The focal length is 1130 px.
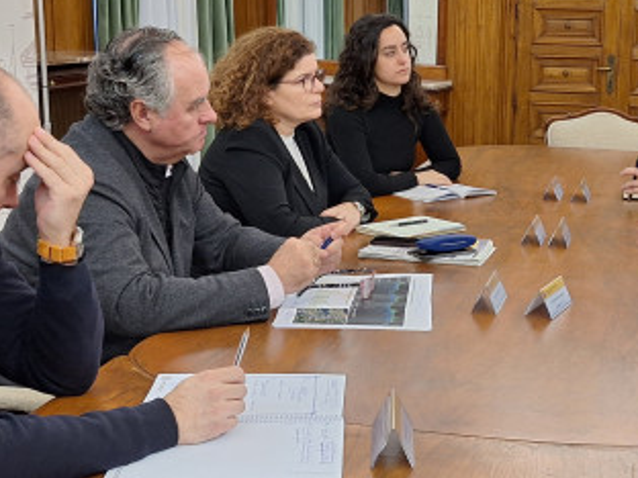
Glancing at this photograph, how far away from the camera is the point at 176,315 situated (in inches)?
81.4

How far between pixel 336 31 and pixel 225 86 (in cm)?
416

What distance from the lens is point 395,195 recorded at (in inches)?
149

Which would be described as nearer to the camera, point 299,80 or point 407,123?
point 299,80

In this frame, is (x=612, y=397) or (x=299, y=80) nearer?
(x=612, y=397)

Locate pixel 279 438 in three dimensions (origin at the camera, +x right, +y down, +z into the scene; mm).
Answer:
(-51, 261, 1499)

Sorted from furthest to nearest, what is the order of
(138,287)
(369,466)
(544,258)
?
(544,258) → (138,287) → (369,466)

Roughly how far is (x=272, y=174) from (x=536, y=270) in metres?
0.84

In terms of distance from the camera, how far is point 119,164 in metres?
2.20

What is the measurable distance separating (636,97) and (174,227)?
5264 mm

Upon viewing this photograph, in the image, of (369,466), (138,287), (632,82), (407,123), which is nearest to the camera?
(369,466)

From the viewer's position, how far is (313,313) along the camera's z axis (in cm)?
214

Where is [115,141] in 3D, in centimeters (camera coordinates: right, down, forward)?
(-39, -19, 223)

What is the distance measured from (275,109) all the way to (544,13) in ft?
14.2

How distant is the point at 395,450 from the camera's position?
4.80 feet

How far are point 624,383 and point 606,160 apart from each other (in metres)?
2.95

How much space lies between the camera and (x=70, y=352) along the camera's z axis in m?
1.73

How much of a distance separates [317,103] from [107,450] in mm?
1920

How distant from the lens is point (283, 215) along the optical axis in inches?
119

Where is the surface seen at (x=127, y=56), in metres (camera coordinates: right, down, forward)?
(-0.37, -0.35, 2.23)

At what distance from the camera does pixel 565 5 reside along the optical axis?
702 cm

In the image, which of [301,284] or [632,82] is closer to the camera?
[301,284]

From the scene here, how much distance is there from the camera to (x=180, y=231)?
2.41 metres
